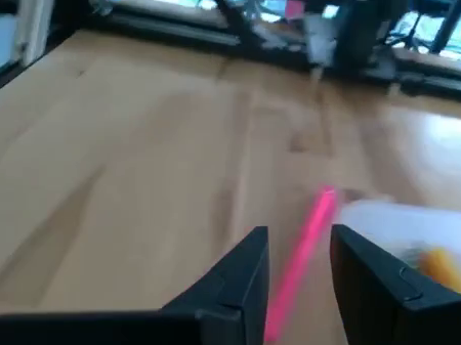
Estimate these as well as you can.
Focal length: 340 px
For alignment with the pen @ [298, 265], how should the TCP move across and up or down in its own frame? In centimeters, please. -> right 1.0cm, down 7.2cm
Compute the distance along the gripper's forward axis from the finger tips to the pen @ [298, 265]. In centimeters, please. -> 9.1cm
